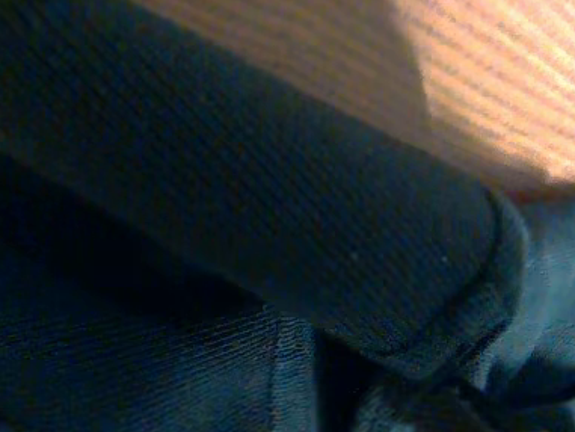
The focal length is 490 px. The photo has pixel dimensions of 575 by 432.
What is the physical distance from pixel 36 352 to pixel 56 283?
12 millimetres

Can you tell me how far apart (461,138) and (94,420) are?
104 millimetres

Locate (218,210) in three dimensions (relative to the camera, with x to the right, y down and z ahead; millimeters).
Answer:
(-9, -1, 65)

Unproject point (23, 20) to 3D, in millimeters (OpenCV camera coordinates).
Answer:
(-33, -25, 59)

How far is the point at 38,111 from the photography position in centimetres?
6.0

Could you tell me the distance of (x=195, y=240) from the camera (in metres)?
0.07

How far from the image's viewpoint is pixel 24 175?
7.0 centimetres

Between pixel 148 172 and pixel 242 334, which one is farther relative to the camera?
pixel 242 334

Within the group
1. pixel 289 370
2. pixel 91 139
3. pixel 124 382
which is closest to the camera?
pixel 91 139

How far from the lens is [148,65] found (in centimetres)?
6.1

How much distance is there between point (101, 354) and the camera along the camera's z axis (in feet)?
0.26

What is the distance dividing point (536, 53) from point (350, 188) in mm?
88

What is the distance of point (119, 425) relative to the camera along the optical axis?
3.25 inches

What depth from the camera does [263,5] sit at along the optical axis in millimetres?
87

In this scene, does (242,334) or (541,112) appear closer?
(242,334)

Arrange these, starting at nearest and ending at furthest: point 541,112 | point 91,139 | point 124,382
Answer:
point 91,139, point 124,382, point 541,112

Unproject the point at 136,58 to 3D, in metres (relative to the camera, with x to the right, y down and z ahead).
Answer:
(-0.019, -0.020, 0.061)

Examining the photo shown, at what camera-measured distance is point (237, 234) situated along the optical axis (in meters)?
0.07

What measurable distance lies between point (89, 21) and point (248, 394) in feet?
0.25

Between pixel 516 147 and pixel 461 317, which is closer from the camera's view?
pixel 461 317

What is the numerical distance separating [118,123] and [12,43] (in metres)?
0.02

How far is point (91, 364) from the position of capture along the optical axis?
3.12 inches
